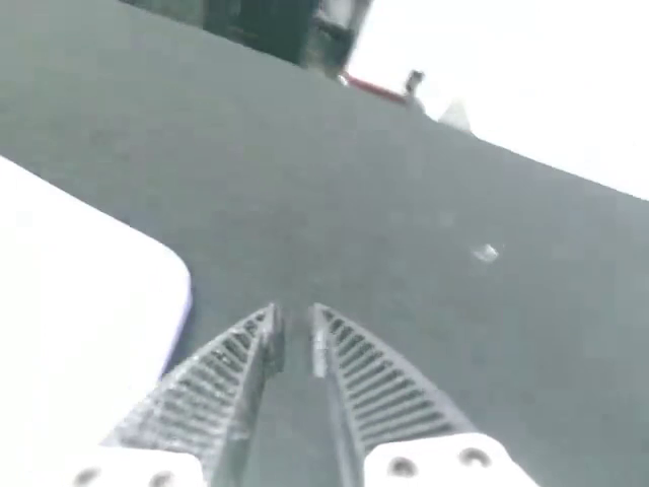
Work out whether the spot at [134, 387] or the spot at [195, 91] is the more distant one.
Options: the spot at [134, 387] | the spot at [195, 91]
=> the spot at [195, 91]
